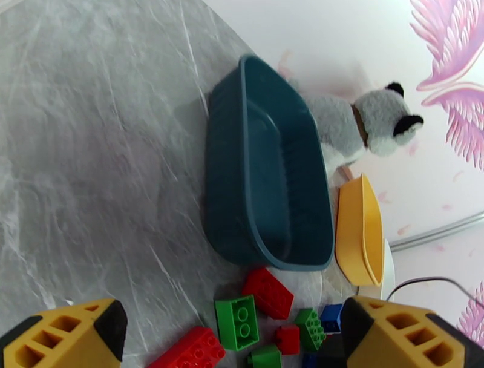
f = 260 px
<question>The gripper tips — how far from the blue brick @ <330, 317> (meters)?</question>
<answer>0.32 m</answer>
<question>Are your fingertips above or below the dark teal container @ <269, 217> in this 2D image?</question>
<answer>Below</answer>
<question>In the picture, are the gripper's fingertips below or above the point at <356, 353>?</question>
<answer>Above</answer>
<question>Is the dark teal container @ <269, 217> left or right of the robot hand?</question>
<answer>Right</answer>
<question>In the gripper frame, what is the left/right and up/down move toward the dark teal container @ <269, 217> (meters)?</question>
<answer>0.04 m right, 0.09 m down</answer>
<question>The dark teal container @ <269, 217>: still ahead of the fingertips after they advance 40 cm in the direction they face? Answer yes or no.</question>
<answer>No</answer>
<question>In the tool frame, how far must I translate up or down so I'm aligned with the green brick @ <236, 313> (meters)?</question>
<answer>0.10 m down</answer>
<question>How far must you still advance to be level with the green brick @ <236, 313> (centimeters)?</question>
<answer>7 cm</answer>
